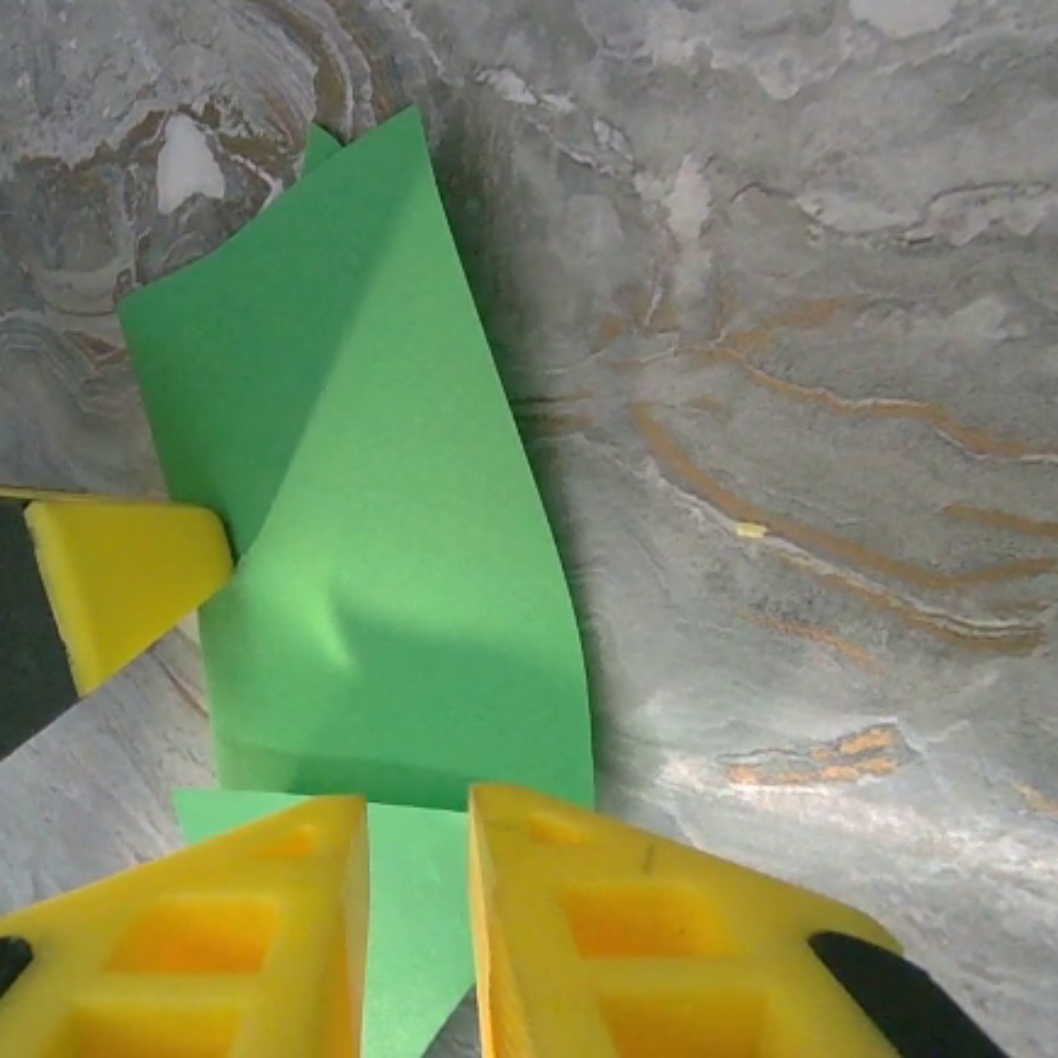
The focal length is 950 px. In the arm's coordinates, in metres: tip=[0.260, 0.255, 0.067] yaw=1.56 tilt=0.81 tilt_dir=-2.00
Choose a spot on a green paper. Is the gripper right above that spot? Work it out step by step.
Green paper: at (392, 633)
Going straight down, the gripper lands at: (676, 689)
Error right in the picture ≈ -0.049 m
Error up in the picture ≈ -0.001 m
Picture right, in the arm's axes = (cos(yaw), sin(yaw)) = (cos(1.56), sin(1.56)) = (0.011, 1.000)
Picture up, in the arm's axes = (-sin(yaw), cos(yaw)) = (-1.000, 0.011)
Move = error right * picture right + error up * picture up = -0.049 * (0.011, 1.000) + (-0.001) * (-1.000, 0.011) = (0.000, -0.049) m
Target = tip + move = (0.260, 0.255) + (0.000, -0.049) = (0.260, 0.206) m
Distance to move = sqrt(0.000^2 + (-0.049)^2) = 0.049 m
Lined up (within 0.02 m)? 0.049 >= 0.02, so no
